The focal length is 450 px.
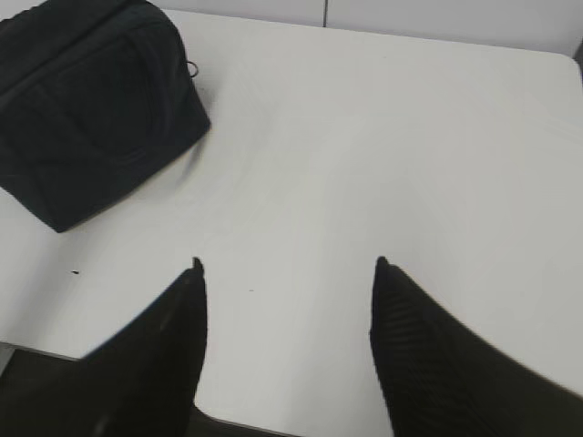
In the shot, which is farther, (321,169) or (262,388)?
(321,169)

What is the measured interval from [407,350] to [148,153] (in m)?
0.472

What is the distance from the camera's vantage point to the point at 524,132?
60.2 centimetres

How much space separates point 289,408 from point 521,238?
0.315 metres

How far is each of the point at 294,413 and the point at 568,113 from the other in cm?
53.7

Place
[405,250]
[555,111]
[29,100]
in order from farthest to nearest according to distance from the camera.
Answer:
[555,111]
[405,250]
[29,100]

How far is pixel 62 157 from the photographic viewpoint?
45.2 cm

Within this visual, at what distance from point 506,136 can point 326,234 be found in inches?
11.37

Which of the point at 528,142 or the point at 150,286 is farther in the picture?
the point at 528,142

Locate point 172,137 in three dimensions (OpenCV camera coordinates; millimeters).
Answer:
(-145, -77, 538)

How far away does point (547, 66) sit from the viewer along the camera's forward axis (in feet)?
2.229

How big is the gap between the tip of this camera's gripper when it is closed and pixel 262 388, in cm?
33.3

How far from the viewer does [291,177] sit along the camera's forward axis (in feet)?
1.846

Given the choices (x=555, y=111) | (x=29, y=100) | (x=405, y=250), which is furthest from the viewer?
(x=555, y=111)

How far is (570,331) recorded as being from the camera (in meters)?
0.446

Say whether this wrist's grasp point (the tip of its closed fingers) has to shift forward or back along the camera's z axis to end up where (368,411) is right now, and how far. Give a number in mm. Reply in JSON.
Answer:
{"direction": "forward", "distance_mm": 285}

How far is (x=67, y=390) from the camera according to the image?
0.068 meters

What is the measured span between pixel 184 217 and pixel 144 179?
7.1 centimetres

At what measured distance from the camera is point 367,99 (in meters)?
0.642

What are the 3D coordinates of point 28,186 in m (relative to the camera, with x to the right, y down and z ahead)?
(-0.270, -0.016, 0.459)

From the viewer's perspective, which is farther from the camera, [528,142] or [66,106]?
[528,142]

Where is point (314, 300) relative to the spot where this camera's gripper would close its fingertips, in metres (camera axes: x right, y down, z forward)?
(0.023, 0.078, 0.346)

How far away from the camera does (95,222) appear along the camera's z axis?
0.526 metres

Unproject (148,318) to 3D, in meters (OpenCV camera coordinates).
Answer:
(-0.029, 0.024, 0.091)

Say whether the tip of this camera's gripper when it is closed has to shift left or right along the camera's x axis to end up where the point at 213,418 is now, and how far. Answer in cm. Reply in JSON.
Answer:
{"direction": "left", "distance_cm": 7.1}

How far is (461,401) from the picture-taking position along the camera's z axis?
6.5 centimetres

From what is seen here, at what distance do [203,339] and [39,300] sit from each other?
0.433 metres
